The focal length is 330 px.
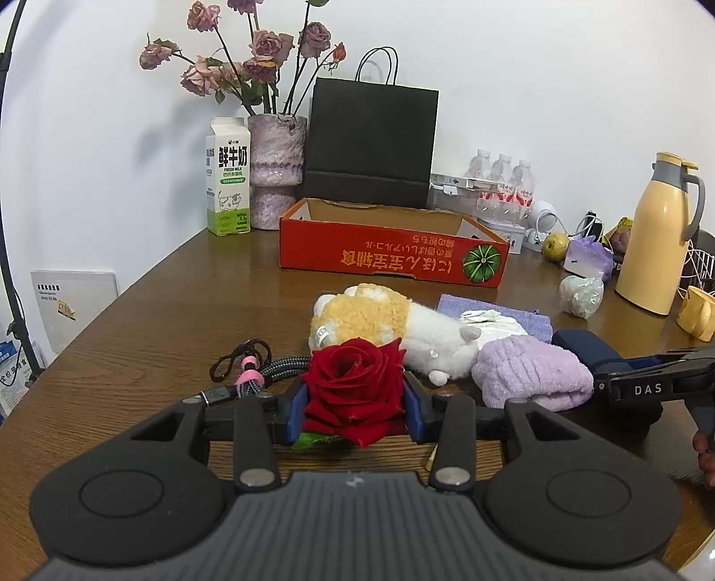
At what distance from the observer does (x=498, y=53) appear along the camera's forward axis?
2.009 ft

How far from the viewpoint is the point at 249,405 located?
0.094 meters

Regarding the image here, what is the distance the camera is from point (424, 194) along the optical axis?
25.34 inches

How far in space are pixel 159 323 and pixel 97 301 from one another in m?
0.759

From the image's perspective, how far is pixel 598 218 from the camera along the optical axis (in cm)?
80.5

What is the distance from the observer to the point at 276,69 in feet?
1.536

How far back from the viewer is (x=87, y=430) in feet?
0.512

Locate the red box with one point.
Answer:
(393,250)

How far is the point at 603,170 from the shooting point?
744 millimetres

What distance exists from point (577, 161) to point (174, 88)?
3.540ft

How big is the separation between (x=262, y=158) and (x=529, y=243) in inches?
26.38

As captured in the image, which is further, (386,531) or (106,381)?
(106,381)

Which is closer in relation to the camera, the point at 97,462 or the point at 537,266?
the point at 97,462

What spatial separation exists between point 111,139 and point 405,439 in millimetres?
933

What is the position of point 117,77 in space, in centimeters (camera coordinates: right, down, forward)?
(-61.8, -57.1, 55.0)

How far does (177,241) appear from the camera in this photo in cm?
75.4

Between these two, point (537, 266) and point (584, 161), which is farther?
point (584, 161)

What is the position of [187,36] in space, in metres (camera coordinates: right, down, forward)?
(-0.408, -0.630, 0.540)
